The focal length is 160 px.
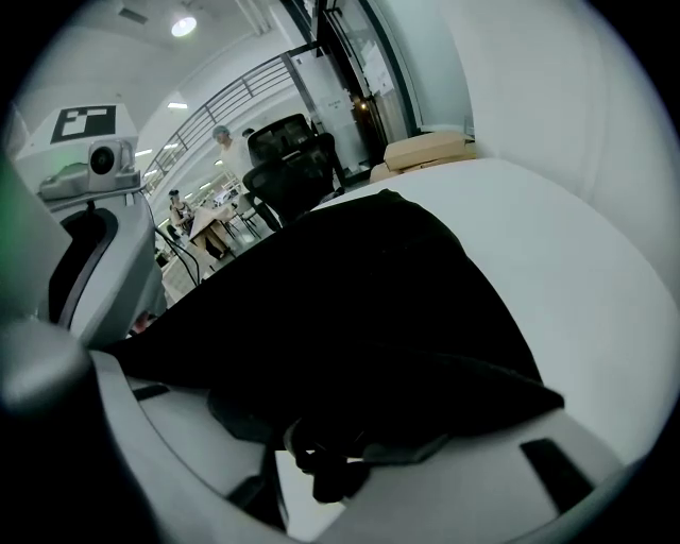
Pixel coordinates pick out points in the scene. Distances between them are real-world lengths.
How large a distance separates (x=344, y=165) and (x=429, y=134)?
2.64m

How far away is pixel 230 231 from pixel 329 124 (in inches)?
112.95

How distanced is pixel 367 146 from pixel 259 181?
2543 millimetres

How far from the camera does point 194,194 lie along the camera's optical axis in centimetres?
403.6

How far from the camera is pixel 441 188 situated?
283 millimetres

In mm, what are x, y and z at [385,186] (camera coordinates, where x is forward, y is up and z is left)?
(379, 210, -125)

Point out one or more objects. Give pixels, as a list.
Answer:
- knotted cord (319, 473)

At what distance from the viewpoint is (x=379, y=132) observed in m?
1.66

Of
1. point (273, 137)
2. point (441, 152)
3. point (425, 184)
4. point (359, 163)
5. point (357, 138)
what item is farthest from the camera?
point (359, 163)

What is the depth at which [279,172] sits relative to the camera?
2.309ft

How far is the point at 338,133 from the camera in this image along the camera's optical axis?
2193 millimetres

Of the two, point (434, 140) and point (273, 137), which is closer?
point (434, 140)

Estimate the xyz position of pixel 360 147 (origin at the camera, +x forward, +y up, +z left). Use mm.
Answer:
(2400, 2103, -419)

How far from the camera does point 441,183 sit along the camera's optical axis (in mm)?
297

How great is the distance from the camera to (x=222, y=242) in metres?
2.57

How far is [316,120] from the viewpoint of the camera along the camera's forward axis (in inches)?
78.53

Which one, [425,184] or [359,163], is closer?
[425,184]

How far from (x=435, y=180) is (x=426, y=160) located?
0.530 ft
